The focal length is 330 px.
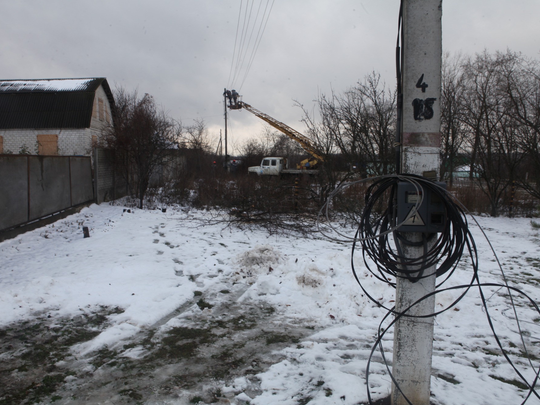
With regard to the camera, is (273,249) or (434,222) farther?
(273,249)

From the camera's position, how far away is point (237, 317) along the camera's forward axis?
4451 mm

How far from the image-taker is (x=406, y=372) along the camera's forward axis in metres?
2.43

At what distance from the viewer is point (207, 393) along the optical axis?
9.28 feet

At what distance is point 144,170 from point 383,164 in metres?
9.55

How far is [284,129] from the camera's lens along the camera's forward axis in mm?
22376

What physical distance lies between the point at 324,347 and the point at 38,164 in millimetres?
9864

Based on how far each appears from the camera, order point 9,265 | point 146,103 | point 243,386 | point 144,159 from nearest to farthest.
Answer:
point 243,386 → point 9,265 → point 144,159 → point 146,103

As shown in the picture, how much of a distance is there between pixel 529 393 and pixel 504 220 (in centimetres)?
1425

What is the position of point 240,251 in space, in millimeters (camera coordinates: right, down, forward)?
(-661, 1097, 7423)

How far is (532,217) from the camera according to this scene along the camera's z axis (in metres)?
14.8

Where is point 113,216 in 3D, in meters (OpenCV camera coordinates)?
(-5.39, 0.50, 11.41)

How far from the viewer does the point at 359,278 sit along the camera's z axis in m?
5.35

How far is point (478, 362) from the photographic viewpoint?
3.43 m

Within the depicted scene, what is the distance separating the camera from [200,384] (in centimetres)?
296

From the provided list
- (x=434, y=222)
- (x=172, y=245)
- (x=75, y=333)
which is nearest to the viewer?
(x=434, y=222)

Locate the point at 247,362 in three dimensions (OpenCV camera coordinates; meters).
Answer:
(-0.23, 1.61, 3.36)

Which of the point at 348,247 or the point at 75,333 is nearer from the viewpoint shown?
the point at 75,333

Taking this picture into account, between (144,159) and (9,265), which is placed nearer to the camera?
(9,265)

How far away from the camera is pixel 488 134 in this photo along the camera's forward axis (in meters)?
15.2

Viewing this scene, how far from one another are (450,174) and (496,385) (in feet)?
78.9

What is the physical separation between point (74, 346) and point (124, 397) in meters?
1.23

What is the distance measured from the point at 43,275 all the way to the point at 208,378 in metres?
4.08
